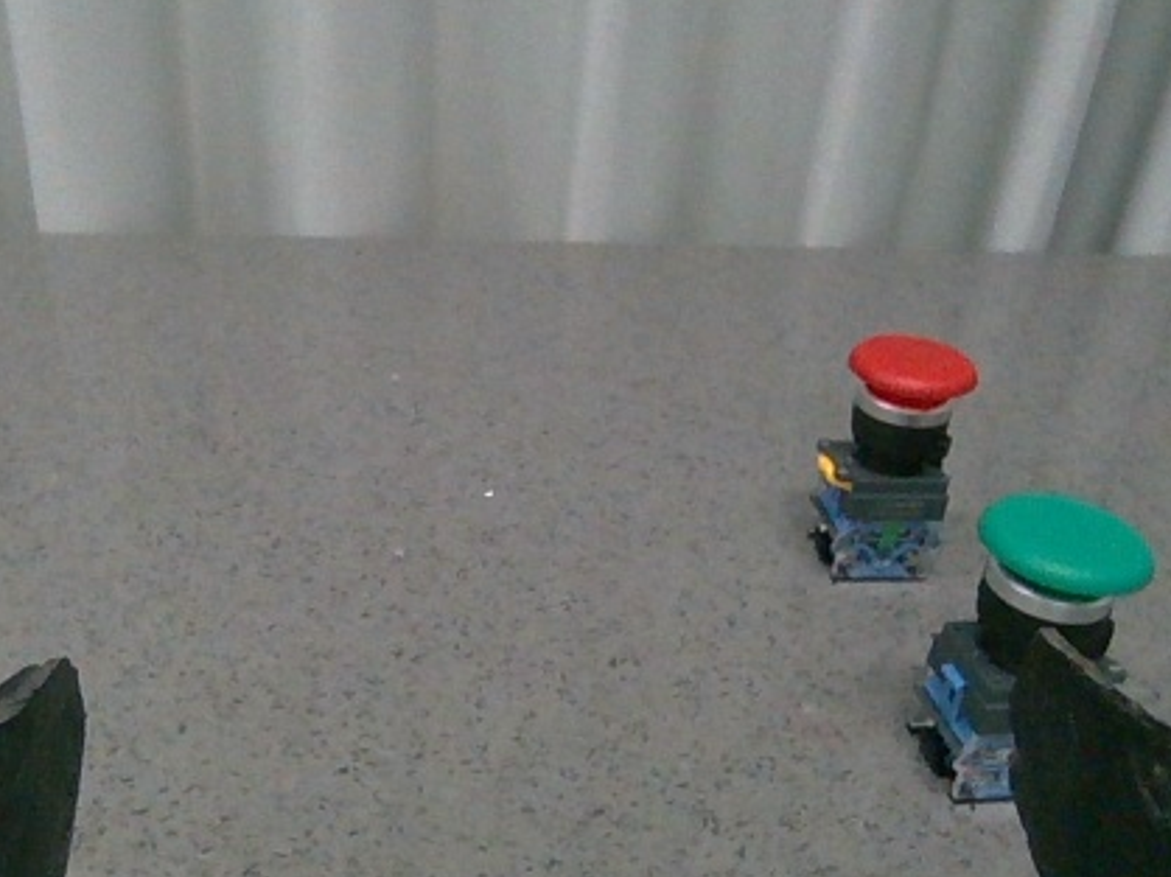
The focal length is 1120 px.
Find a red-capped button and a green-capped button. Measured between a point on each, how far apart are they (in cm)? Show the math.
Red-capped button: pixel (909, 371), depth ≈ 33.8 cm
Green-capped button: pixel (1071, 547), depth ≈ 26.1 cm
Gap across the image ≈ 4.7 cm
Depth gap = 33.8 − 26.1 = 7.7 cm
Distance = √(gap across the image² + depth gap²) = √(4.7² + 7.7²) = 9.0 cm
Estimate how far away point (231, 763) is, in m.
0.299
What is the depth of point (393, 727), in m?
0.311
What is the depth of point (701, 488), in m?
0.422
